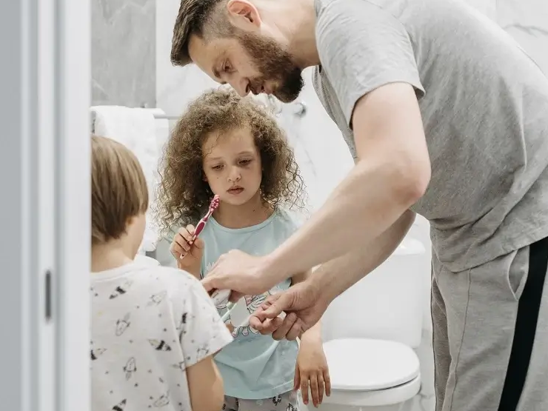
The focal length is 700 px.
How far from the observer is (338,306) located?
2093mm

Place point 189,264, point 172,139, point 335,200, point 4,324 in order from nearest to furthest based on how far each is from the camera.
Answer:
point 4,324 < point 335,200 < point 189,264 < point 172,139

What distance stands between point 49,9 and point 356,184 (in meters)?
0.38

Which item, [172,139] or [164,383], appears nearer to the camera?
[164,383]

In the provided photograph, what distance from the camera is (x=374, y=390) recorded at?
5.69ft

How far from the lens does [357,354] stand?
76.3 inches

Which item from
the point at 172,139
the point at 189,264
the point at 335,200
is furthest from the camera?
the point at 172,139

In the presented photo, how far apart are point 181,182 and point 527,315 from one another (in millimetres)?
631

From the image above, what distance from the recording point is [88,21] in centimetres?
68

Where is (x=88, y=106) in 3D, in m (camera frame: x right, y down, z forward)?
(-0.18, -0.10, 0.68)

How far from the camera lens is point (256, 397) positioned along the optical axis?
54.0 inches

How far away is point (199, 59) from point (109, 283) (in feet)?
1.47

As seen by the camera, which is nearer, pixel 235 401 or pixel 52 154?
pixel 52 154

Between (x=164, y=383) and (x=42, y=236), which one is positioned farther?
(x=164, y=383)

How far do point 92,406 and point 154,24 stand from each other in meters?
0.85

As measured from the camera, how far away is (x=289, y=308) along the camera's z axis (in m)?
1.21

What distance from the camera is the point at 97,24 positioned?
1166mm

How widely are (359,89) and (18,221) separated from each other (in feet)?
1.35

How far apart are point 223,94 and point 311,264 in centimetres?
60

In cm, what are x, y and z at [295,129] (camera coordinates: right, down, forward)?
(6, -22, 204)

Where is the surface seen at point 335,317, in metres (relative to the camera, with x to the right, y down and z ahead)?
(0.19, 0.34, 2.10)

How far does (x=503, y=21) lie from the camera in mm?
1955

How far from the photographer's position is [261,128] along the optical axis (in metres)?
1.37
